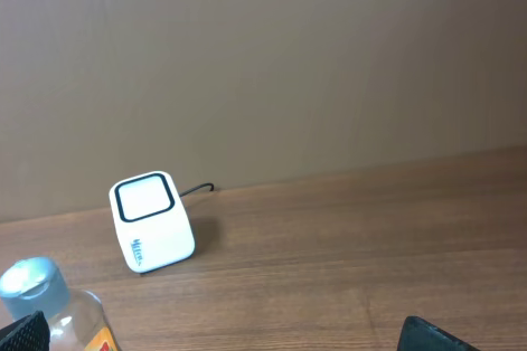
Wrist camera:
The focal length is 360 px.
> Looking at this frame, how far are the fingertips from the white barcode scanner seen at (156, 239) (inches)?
14.4
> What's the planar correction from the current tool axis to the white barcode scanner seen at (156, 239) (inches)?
3.4 left / 6.3 down
